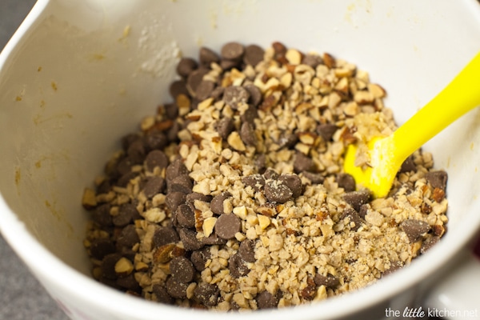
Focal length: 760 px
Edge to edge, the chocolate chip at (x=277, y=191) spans 0.011m.
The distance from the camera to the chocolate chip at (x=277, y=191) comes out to 0.294m.
